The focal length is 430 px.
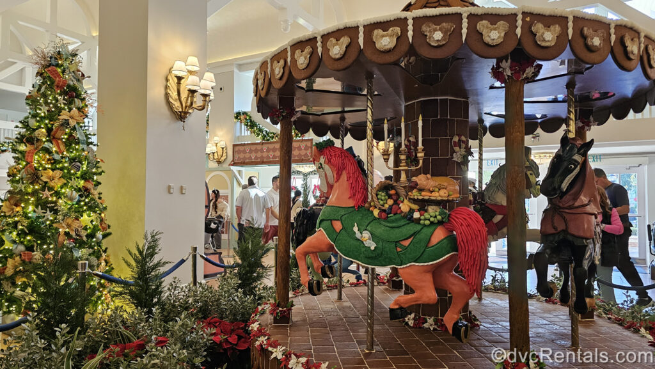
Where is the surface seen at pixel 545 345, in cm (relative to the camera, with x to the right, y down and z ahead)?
(178, 131, 346)

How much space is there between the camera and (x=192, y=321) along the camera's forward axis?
3523mm

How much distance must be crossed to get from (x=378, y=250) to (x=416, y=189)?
0.57m

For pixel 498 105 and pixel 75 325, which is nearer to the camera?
pixel 75 325

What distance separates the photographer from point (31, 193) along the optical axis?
4.31 metres

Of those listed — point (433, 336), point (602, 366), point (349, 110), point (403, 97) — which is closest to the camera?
point (602, 366)

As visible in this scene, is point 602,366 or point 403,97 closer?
point 602,366

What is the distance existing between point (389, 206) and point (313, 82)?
1460mm

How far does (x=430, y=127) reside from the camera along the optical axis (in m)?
4.25

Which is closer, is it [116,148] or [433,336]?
[433,336]

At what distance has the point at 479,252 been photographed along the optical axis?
9.77 ft

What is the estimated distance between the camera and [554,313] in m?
4.47

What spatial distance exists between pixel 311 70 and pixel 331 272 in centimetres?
195

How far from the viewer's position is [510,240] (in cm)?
285

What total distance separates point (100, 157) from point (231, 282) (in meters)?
3.29

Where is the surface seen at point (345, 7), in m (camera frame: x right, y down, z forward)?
(0.58, -5.59, 13.48)

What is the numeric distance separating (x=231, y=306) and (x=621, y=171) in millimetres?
12464

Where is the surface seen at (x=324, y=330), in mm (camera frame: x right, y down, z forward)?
(-26, 1321, 3838)

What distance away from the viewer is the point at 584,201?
3.21 m

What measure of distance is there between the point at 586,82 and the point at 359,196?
7.40 ft

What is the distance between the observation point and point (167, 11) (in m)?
6.34

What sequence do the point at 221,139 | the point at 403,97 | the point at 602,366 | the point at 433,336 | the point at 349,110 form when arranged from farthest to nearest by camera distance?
the point at 221,139 > the point at 349,110 > the point at 403,97 > the point at 433,336 > the point at 602,366

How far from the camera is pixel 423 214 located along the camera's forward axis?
127 inches
